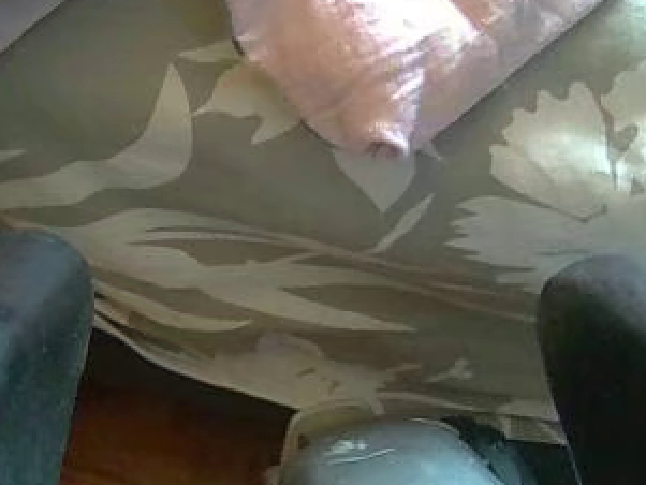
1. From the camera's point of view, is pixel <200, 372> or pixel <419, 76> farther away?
Pixel <200, 372> is the more distant one.
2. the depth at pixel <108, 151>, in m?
It's 0.260 metres away.
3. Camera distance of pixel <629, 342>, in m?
Pixel <629, 342> sits about 0.085 metres away.
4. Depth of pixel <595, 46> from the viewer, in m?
Somewhere near 0.241 metres.
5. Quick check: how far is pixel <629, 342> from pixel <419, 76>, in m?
Straight line: 0.140 metres.
